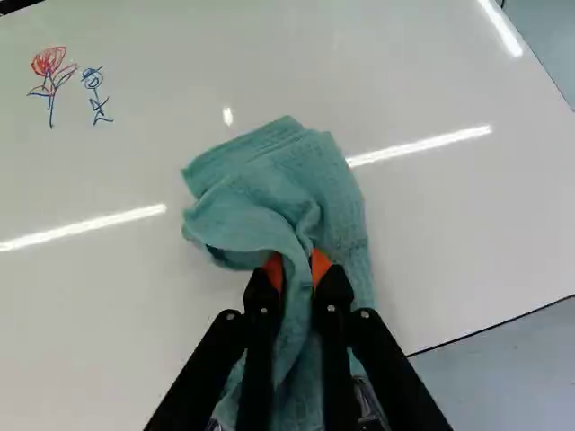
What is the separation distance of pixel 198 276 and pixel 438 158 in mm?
280

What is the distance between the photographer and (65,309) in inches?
7.97

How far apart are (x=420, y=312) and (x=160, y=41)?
443 mm

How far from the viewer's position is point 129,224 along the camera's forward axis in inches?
8.71

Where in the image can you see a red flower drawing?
[48, 62]

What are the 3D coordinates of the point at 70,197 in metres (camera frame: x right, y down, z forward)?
(-0.245, -0.029, 0.229)

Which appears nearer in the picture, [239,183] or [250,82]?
[239,183]

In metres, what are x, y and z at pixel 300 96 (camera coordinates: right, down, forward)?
(0.006, -0.150, 0.253)

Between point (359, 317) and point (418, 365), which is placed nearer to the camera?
point (359, 317)

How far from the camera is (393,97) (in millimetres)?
251

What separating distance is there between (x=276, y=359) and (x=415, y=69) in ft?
1.11

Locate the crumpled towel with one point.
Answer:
[269, 174]

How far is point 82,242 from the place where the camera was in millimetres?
217

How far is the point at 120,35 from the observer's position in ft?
0.92

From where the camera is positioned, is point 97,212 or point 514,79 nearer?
point 97,212

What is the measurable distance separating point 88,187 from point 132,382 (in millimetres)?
204

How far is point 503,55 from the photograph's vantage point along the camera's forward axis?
263 mm

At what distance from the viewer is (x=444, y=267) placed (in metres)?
0.21

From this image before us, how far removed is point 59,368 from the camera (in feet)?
0.62
